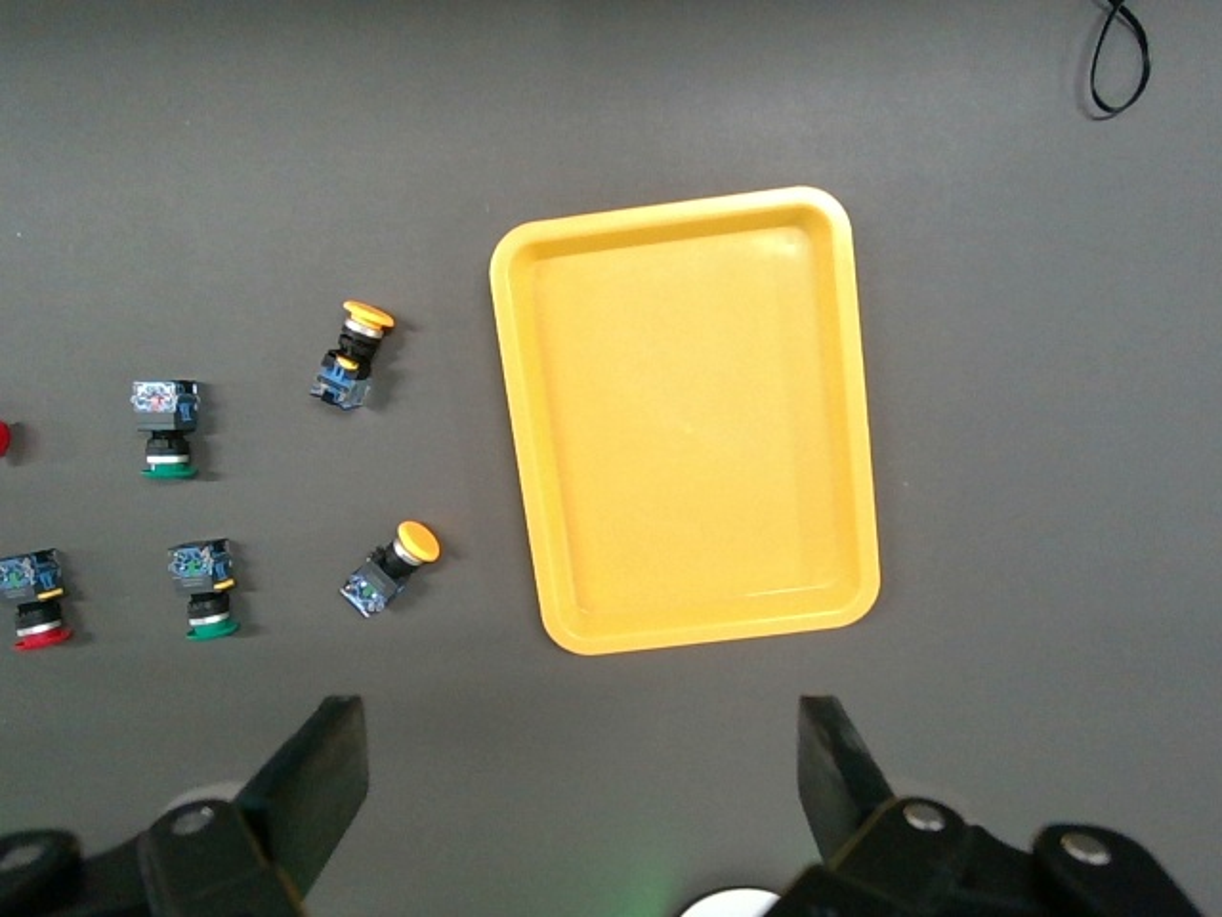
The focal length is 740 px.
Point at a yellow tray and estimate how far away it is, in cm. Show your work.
Location: (684, 377)
Edge pixels: (664, 204), (718, 638)
Size in pixels = √((718 − 664)² + (638 − 204)²) = 437 px
True size ≈ 33.1 cm
Depth = focal length × true size ÷ size in pixels = 740 × 33.1 ÷ 437 = 56.1 cm
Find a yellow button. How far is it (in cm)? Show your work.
Location: (417, 539)
Edge pixels: (401, 524), (437, 559)
Size in pixels = √((437 − 401)² + (559 − 524)²) = 50 px
True size ≈ 3.9 cm
Depth = focal length × true size ÷ size in pixels = 740 × 3.9 ÷ 50 = 57.7 cm
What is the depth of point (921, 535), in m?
0.592
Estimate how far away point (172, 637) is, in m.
0.629
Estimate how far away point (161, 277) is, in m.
0.585
